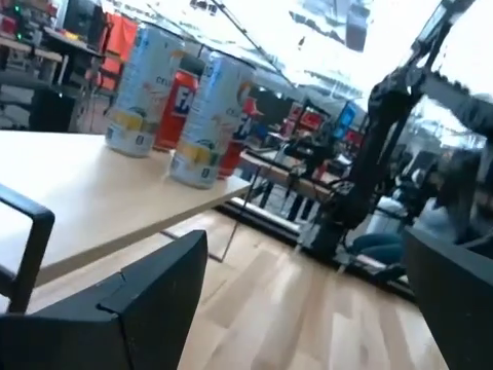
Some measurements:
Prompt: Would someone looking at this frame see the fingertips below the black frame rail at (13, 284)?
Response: No.

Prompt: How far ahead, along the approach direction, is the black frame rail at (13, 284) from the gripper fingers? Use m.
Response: Something like 0.030 meters.

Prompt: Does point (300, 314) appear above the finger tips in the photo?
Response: No.

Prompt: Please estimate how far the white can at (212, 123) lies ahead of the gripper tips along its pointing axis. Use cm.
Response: Around 28.2 centimeters to go.

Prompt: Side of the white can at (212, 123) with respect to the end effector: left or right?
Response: Left for the white can at (212, 123).

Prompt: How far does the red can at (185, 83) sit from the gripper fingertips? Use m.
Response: The fingertips are 0.426 meters from the red can at (185, 83).

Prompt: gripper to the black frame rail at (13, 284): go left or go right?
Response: For the black frame rail at (13, 284), it's left.

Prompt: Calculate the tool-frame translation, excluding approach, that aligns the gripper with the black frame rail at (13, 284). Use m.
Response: To center the black frame rail at (13, 284) on the tool axis, the gripper moves 0.132 meters to the left and 0.038 meters down.

